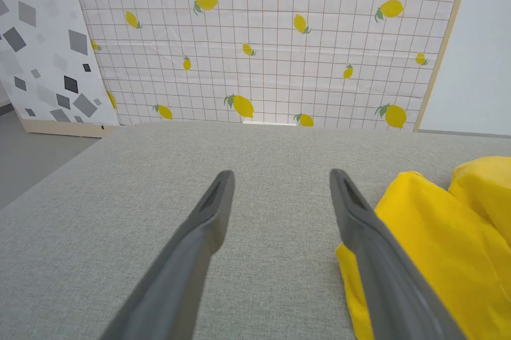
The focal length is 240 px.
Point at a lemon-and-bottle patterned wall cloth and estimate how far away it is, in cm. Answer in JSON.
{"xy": [315, 58], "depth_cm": 84.8}
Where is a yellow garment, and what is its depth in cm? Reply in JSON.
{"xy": [479, 232], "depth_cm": 17.8}
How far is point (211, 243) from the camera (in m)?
0.079
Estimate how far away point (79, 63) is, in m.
0.942
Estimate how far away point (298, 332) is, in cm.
16.8
